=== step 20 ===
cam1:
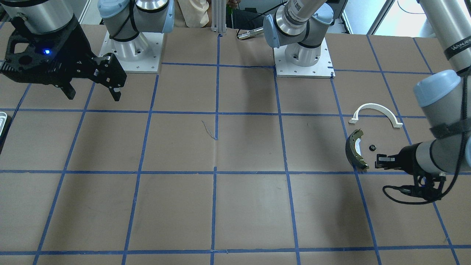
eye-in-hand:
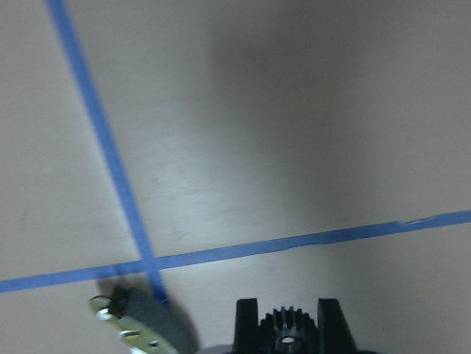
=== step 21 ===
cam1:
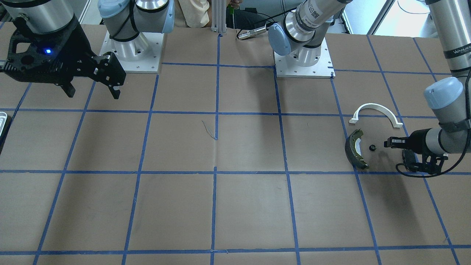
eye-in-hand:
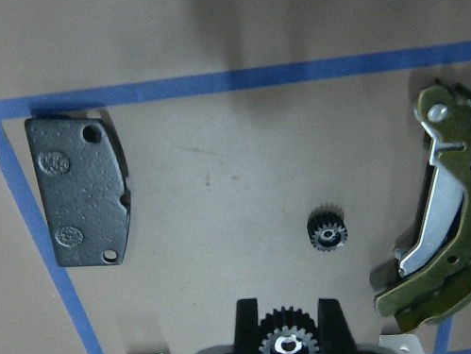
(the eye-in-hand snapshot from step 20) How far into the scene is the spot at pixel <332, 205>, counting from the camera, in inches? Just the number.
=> 11.4
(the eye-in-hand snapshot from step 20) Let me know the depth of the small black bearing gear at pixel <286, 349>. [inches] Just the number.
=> 6.1
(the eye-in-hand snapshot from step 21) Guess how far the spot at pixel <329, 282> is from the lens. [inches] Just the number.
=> 9.8
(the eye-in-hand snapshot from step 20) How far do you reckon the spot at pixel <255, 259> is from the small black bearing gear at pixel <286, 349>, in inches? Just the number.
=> 6.0
